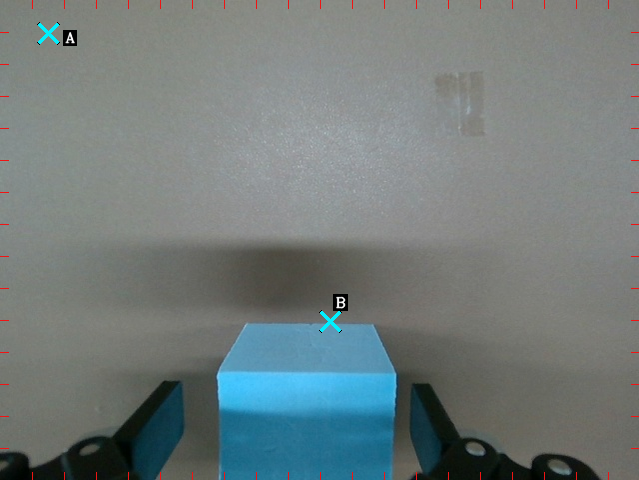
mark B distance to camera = 185 mm
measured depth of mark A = 169 mm
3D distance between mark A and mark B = 180 mm
